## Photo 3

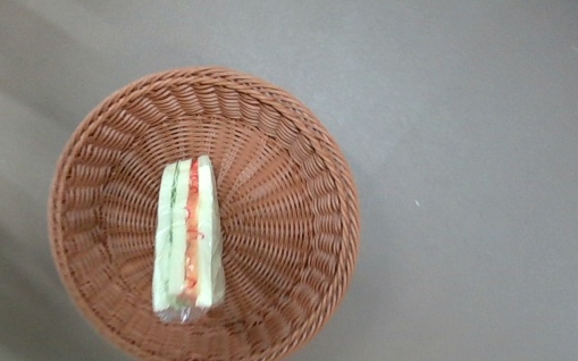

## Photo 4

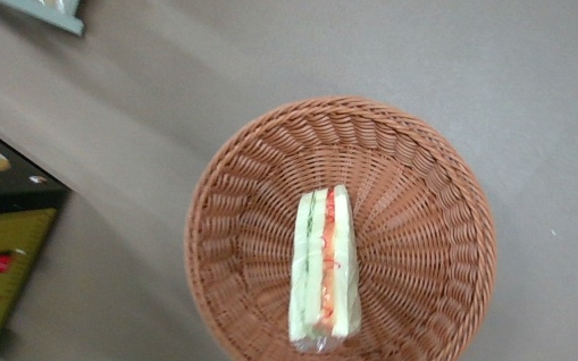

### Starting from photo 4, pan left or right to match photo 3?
right

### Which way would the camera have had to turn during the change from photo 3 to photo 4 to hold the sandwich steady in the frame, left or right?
right

